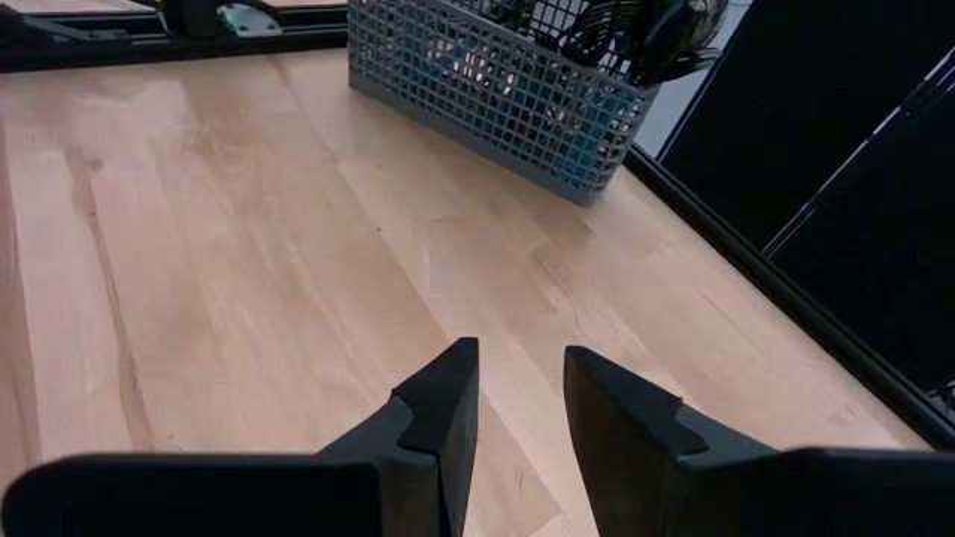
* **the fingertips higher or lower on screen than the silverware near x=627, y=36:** lower
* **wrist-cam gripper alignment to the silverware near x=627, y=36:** 4 inches to the right and 4 inches up
